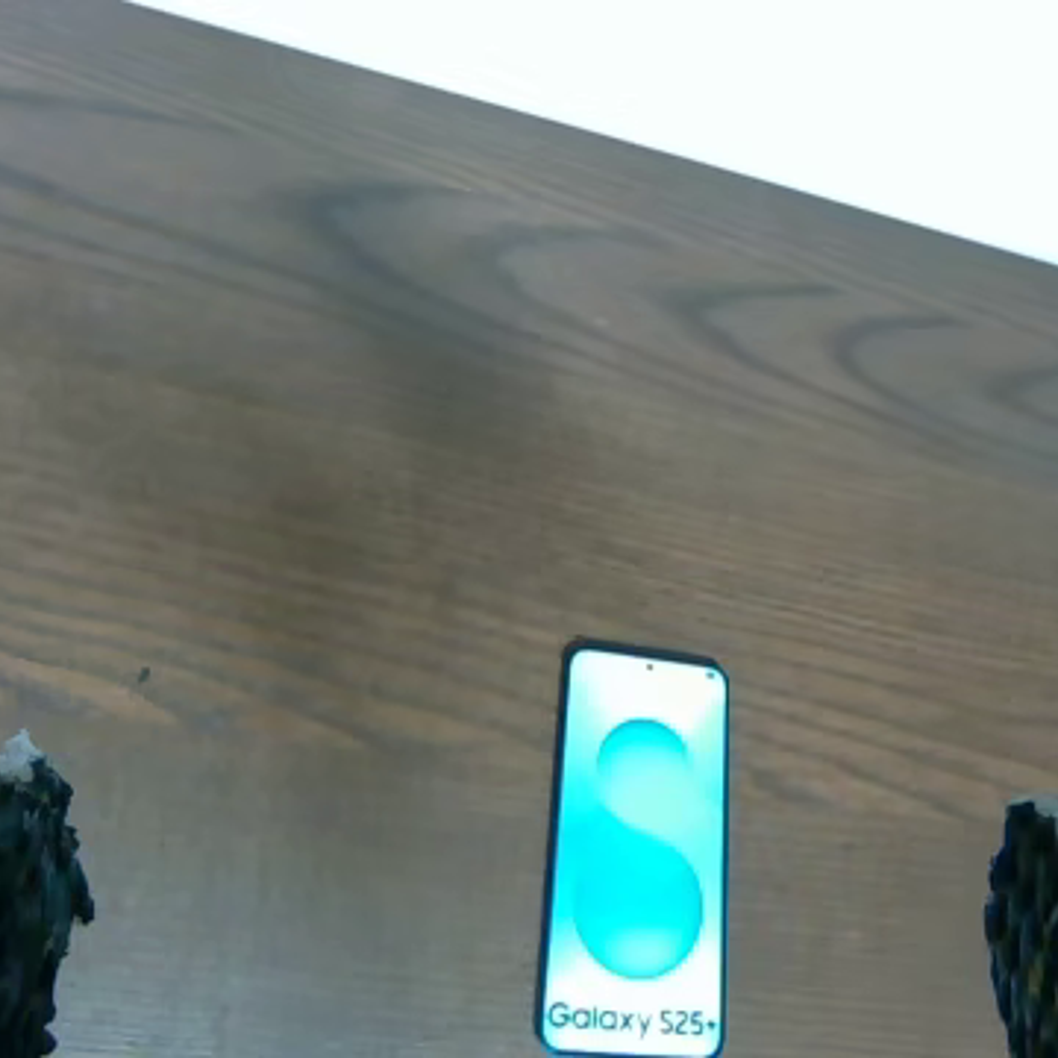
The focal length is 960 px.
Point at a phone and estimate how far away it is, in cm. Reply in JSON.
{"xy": [630, 997], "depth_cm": 37.4}
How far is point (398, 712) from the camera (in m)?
0.39
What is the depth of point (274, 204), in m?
0.46
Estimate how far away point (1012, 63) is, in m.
0.48
